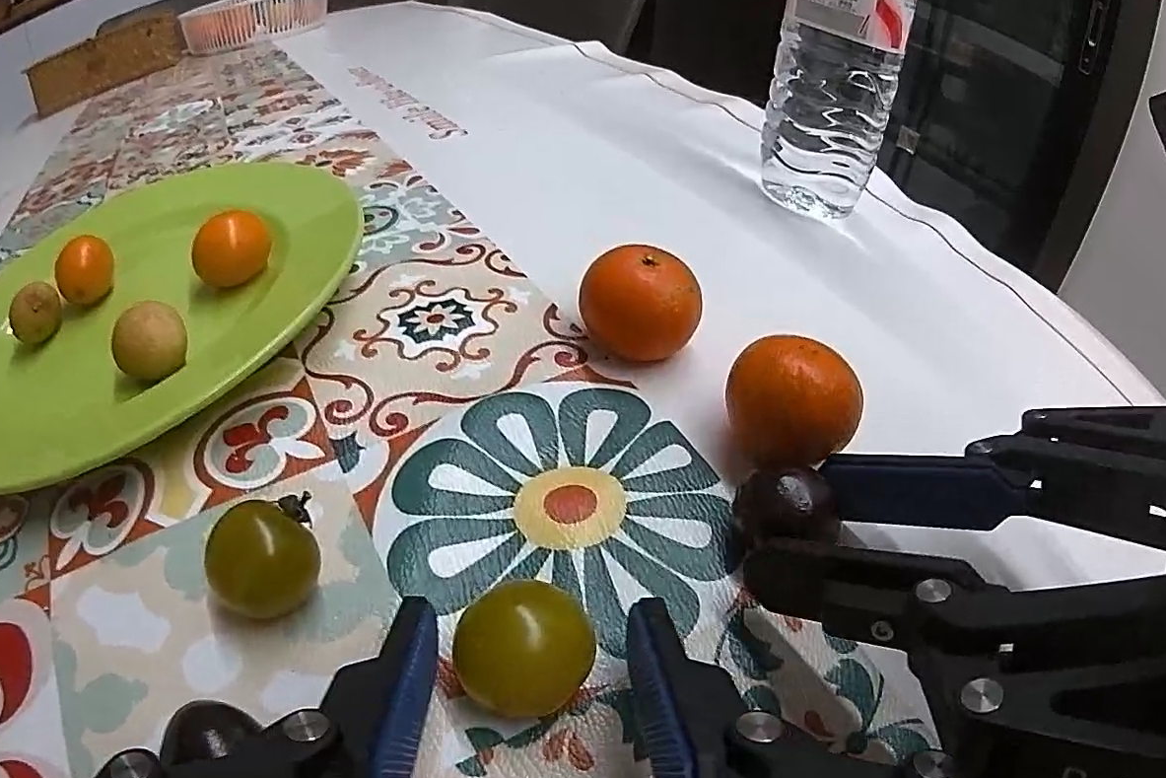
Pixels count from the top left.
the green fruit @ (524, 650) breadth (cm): 2.6
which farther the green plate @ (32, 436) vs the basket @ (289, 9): basket
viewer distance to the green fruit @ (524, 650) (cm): 10.9
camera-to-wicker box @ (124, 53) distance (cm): 60.0
